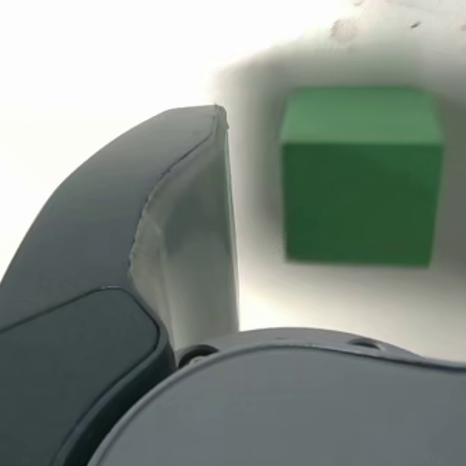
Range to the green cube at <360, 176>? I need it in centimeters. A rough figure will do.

14 cm

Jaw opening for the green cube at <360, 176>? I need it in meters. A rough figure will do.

0.04 m

